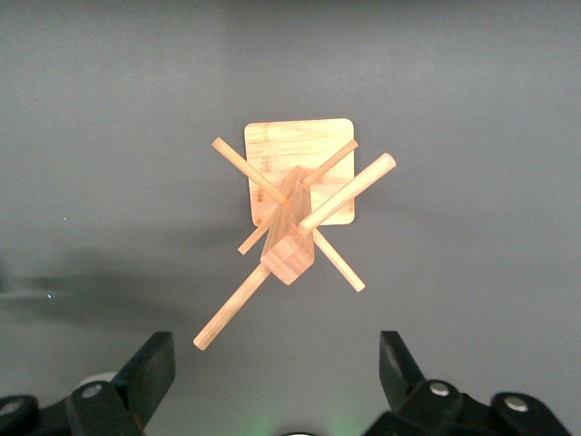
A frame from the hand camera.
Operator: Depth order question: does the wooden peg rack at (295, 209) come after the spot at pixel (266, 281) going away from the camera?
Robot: No
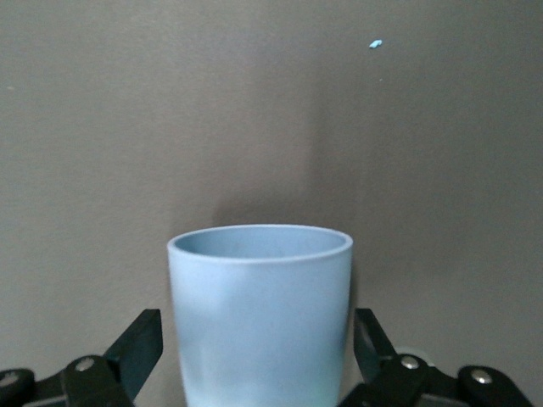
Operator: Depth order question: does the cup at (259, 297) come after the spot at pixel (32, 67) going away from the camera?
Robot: No
